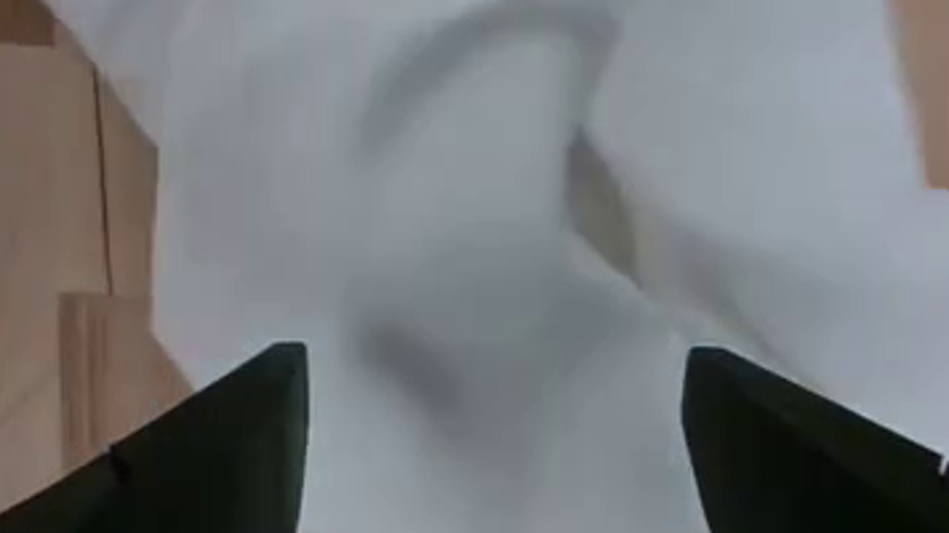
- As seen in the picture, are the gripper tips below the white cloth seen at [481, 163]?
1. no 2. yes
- 2
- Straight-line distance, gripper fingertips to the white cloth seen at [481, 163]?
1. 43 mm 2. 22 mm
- 1
